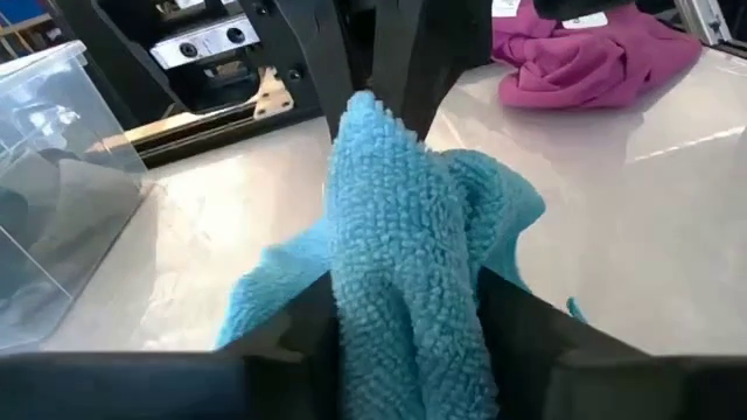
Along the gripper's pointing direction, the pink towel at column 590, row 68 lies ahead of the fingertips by 205 mm.
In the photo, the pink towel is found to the right of the gripper.
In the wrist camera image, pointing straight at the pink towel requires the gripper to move up.
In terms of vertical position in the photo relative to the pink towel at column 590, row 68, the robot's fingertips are further down.
